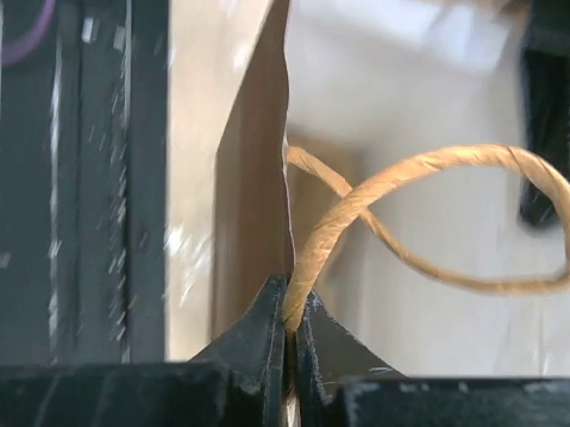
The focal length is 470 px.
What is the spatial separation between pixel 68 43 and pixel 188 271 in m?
0.248

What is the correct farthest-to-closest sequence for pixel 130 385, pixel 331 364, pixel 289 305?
pixel 289 305 → pixel 331 364 → pixel 130 385

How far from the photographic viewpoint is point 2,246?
43.1cm

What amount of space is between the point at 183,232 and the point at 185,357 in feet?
0.405

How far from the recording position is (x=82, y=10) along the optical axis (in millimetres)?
460

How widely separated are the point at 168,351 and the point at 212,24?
1.093ft

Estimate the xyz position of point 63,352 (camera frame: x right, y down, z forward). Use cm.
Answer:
(-20.7, 13.0, 43.6)

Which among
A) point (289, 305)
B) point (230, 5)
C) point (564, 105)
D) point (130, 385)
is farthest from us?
point (230, 5)

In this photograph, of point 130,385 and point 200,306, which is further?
point 200,306

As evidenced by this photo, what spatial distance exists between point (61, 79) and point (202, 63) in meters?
0.135

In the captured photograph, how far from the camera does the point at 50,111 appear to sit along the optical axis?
44.7cm

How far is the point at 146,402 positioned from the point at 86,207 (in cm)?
45.5

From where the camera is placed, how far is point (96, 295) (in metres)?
0.447

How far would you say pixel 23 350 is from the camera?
428mm

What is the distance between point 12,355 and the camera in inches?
16.77

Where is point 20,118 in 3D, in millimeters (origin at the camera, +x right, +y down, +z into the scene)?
(-246, -89, 441)

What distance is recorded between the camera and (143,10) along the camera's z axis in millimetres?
475

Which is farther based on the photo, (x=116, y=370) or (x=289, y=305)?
(x=289, y=305)

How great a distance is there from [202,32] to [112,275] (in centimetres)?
25.9

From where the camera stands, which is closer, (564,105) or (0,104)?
(564,105)

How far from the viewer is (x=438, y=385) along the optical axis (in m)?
0.033

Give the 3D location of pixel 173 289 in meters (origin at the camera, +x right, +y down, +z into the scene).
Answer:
(-0.110, 0.075, 0.462)

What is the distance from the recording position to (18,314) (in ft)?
1.410
